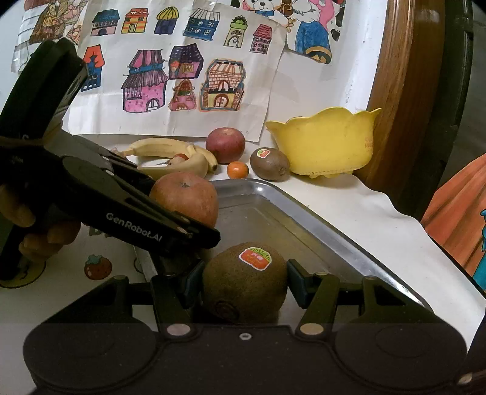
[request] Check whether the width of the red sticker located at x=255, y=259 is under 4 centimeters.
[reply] yes
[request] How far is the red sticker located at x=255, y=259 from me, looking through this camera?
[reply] 126 millimeters
